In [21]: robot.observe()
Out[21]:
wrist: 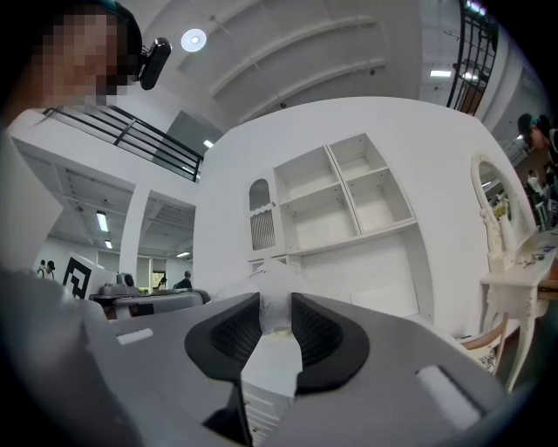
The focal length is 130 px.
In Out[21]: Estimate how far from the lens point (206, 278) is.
Approx. 144 centimetres
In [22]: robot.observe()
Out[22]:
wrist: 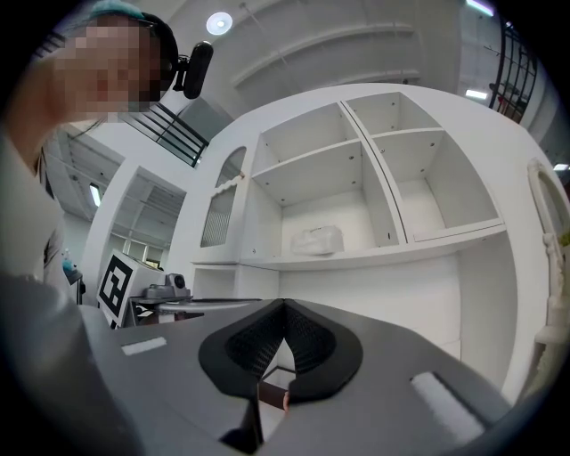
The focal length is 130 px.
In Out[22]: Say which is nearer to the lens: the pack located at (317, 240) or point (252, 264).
The pack located at (317, 240)
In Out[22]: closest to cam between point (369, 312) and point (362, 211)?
Point (369, 312)
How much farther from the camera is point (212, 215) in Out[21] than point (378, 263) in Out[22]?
132 centimetres
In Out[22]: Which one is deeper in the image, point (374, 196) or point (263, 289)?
Point (263, 289)
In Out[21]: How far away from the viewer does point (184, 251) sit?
Approx. 464 centimetres
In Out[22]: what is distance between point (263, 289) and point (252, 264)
Approx. 13 centimetres
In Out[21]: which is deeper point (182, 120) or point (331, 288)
Point (182, 120)
